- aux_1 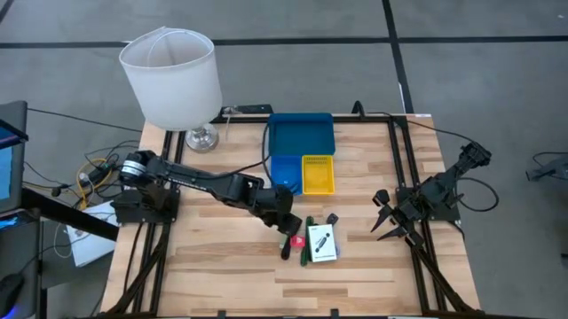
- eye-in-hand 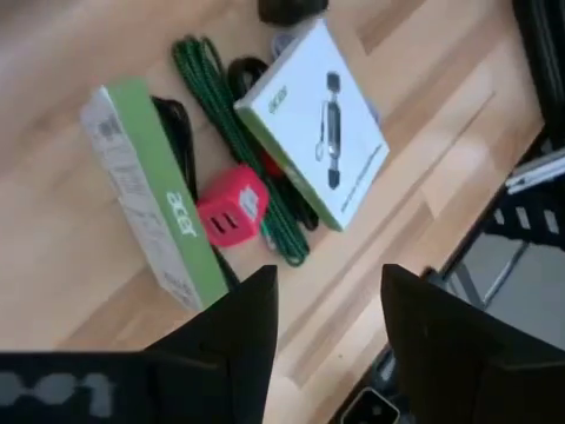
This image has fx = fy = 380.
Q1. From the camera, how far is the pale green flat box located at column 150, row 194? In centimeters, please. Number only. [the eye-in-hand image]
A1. 16.4

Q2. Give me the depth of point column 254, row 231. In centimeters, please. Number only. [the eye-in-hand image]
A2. 23.1

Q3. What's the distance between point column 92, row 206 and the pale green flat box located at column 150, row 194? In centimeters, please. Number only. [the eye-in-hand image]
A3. 8.6

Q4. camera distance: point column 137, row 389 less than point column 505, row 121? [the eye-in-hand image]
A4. yes

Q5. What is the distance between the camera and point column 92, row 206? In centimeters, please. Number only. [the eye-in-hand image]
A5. 22.9

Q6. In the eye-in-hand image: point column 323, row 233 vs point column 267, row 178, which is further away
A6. point column 323, row 233

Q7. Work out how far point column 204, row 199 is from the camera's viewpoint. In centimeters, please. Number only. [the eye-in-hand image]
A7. 23.5

